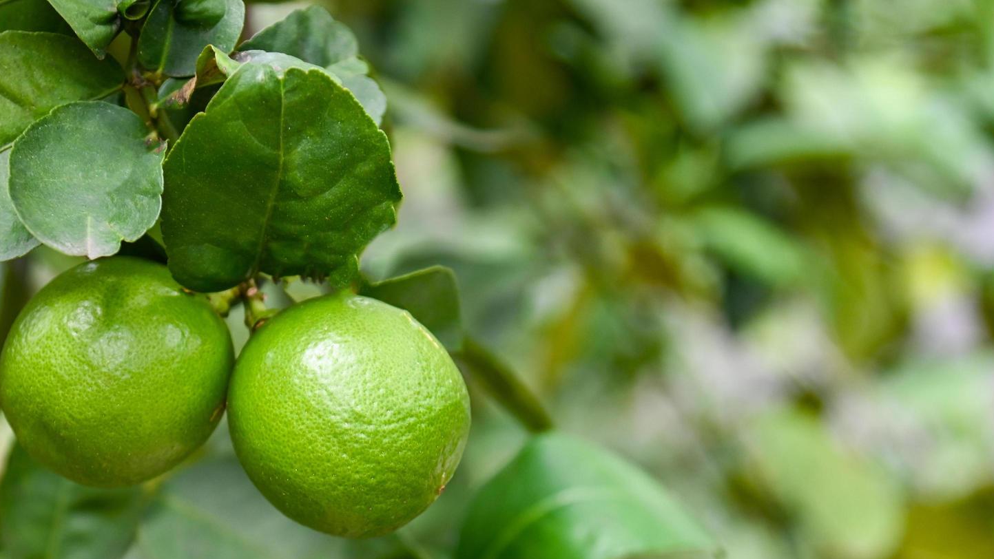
Q: How wide is the green lime near (349, 415) from the gripper's point of view, in m? Use a full sentence.
A: The true width of the green lime near (349, 415) is 0.046 m.
Q: Tell me: the green lime near (349, 415) or the green leaf near (563, 522), which is nearer the camera? Use a full sentence.
A: Of the green lime near (349, 415) and the green leaf near (563, 522), the lower depth value goes to the green lime.
